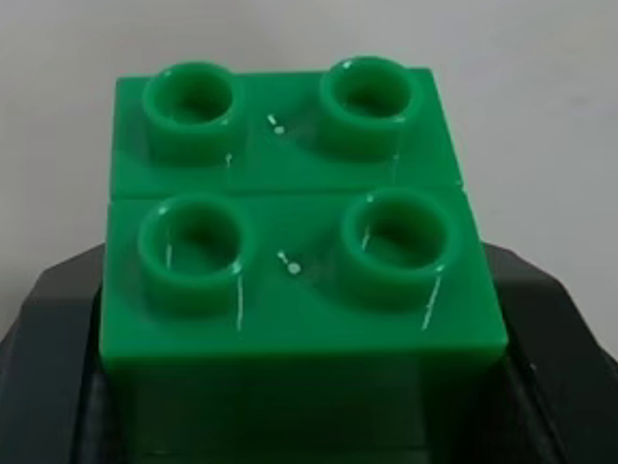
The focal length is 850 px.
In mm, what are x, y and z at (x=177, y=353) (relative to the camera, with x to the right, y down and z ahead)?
(-11, 10, 67)

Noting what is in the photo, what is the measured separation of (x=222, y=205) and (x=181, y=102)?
0.017m

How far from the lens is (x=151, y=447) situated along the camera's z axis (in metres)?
0.080

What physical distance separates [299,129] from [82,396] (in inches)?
1.35

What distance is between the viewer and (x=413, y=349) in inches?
2.73

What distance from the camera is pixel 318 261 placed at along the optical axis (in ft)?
0.242

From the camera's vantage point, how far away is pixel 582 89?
16.3 centimetres

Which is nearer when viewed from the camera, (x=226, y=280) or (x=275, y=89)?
(x=226, y=280)

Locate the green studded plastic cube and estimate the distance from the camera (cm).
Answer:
(290,280), 7.2 cm

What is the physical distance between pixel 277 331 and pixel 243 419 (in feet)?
0.040

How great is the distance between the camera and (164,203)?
0.238 feet

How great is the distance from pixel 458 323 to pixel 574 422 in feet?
0.037

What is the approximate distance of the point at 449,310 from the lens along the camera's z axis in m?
0.072

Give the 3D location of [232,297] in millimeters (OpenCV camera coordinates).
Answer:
(-6, 5, 69)

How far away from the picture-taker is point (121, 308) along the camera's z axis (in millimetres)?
69

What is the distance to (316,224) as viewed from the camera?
77 mm
